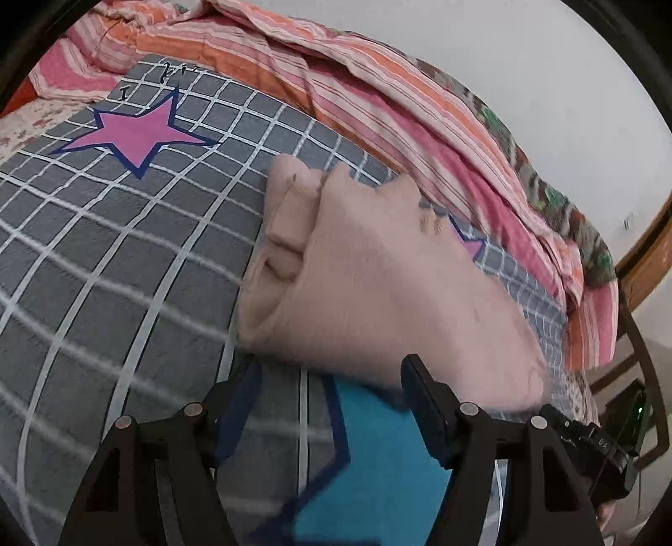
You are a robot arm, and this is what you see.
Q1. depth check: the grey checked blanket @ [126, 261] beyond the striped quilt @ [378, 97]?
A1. nope

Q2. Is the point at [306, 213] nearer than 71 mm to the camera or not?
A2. nope

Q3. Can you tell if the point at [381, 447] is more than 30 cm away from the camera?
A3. nope

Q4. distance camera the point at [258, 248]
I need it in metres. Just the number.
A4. 0.173

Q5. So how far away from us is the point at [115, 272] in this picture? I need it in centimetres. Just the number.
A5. 10.0

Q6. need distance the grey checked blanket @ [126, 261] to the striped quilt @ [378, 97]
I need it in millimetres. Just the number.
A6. 359

